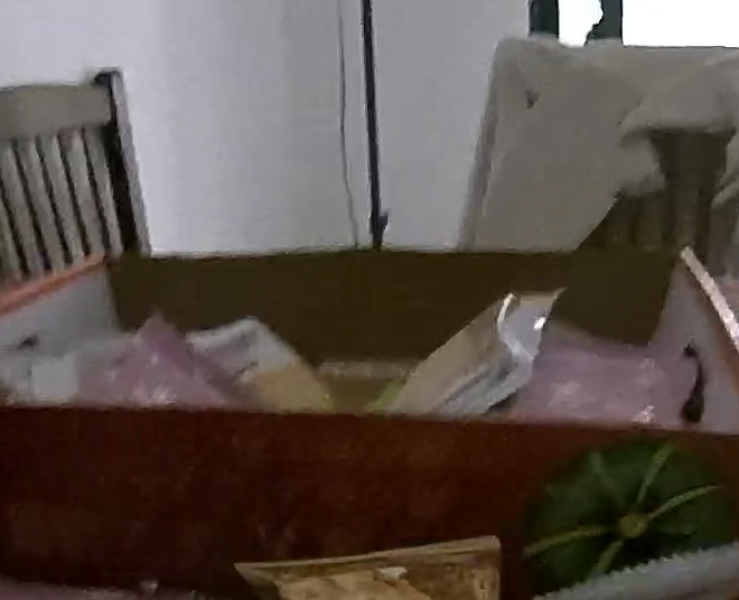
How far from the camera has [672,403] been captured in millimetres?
265

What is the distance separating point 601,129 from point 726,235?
23.3 centimetres

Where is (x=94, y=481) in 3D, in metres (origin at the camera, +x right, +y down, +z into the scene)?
(-0.084, 0.053, 0.240)

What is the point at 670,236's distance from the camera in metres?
1.158

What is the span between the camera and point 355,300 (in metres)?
0.451

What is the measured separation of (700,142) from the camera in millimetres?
1117

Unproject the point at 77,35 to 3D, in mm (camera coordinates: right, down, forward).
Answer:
(-452, -431, 1211)

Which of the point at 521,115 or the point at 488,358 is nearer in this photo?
the point at 488,358

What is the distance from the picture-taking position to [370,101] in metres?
1.776

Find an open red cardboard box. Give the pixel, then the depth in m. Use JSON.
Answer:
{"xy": [187, 488], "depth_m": 0.232}

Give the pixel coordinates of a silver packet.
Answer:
(645, 580)

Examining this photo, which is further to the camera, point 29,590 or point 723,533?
point 29,590

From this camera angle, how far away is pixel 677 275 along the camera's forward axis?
38.7 centimetres

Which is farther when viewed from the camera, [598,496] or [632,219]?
[632,219]

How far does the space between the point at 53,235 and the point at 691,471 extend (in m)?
1.046

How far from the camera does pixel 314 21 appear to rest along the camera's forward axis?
1957 millimetres

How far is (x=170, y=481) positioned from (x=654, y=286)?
0.898 ft

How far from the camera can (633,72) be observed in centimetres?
113.6

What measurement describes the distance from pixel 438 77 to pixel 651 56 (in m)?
0.853
